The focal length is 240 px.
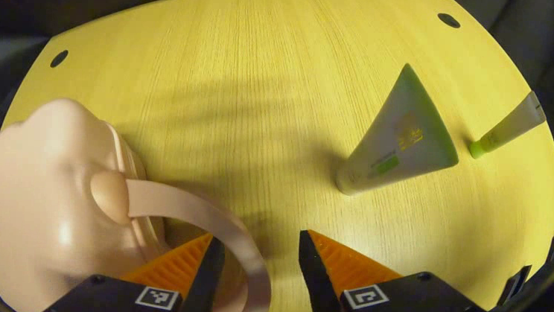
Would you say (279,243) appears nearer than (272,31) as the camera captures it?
Yes

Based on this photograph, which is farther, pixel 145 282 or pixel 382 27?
pixel 382 27

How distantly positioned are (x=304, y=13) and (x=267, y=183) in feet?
1.018

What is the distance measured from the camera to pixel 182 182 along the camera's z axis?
0.791 ft

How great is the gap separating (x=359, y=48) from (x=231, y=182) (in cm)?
27.1

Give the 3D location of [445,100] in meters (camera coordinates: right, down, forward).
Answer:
(0.240, -0.077, 0.266)

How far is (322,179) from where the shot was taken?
241mm

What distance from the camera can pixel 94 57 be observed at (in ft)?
1.025

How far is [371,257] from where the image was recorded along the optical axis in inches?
8.34

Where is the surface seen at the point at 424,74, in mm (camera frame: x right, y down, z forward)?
(220, -126, 281)

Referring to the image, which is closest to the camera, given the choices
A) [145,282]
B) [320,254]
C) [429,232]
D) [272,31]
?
[145,282]

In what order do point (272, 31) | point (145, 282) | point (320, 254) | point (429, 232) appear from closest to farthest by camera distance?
1. point (145, 282)
2. point (320, 254)
3. point (429, 232)
4. point (272, 31)

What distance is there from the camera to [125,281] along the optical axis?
7.2 centimetres

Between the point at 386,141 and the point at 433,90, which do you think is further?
the point at 433,90

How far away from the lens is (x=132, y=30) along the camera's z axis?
12.88 inches

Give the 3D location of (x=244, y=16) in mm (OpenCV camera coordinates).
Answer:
(-50, -257, 323)

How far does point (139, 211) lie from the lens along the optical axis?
12.9 cm

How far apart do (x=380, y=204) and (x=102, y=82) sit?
17.17 inches

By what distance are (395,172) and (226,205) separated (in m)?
0.164

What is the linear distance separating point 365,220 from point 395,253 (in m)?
0.057

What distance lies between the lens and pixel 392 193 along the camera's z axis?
232 millimetres

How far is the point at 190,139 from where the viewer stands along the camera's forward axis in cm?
25.7

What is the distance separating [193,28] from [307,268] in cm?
39.1
